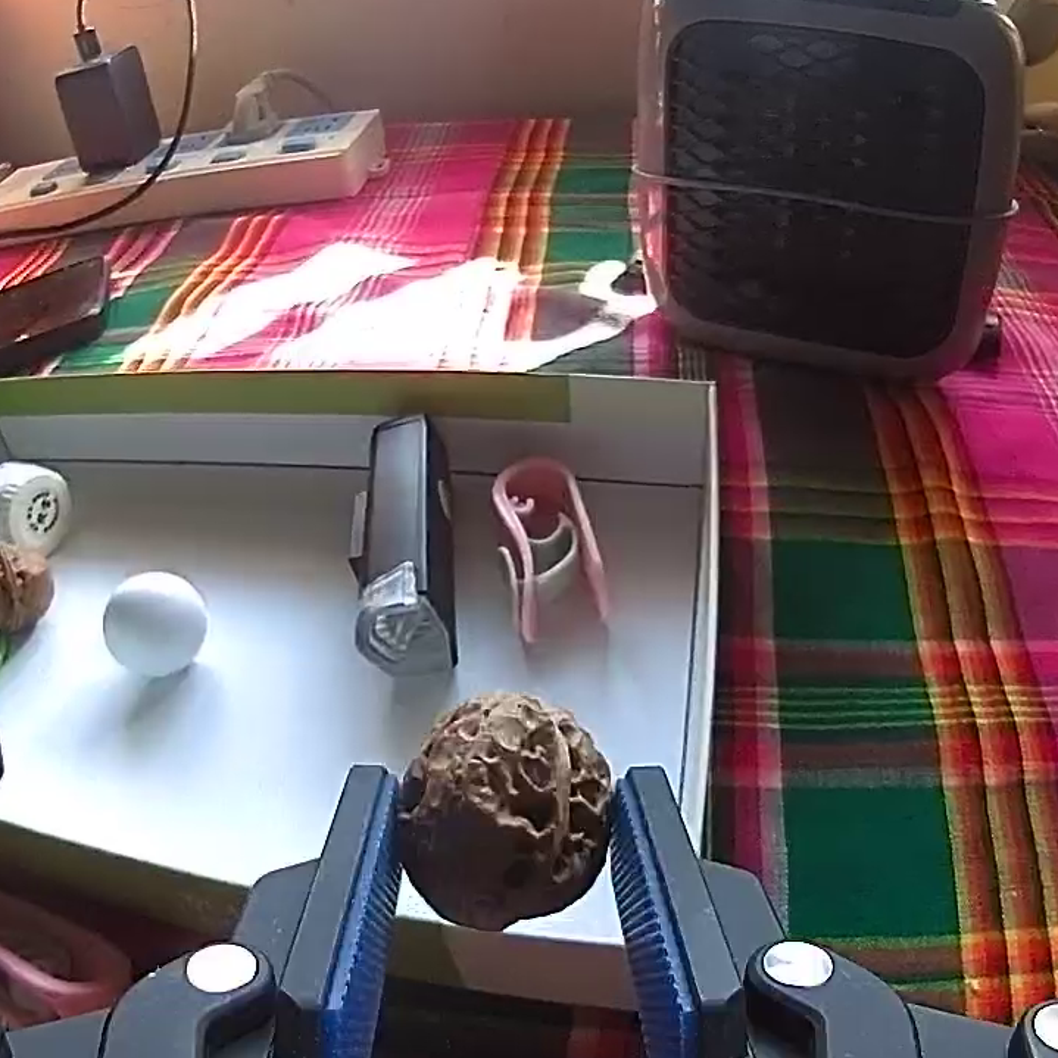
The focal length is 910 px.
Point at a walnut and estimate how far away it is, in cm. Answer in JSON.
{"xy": [505, 832], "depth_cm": 10.6}
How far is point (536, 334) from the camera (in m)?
0.314
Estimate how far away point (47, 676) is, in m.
0.220
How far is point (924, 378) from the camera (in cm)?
26.7
